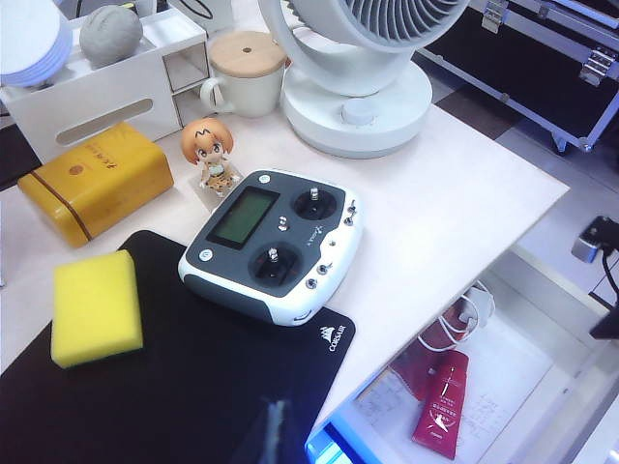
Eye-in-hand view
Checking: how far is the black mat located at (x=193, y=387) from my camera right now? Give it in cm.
39.7 cm from the camera.
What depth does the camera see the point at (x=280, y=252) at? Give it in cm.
Maybe 42.6 cm.
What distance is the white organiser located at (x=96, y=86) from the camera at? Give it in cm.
It's 49.2 cm away.
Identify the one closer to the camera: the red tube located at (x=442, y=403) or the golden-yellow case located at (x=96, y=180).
the golden-yellow case
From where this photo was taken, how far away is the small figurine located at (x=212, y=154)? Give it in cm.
Maybe 48.3 cm.
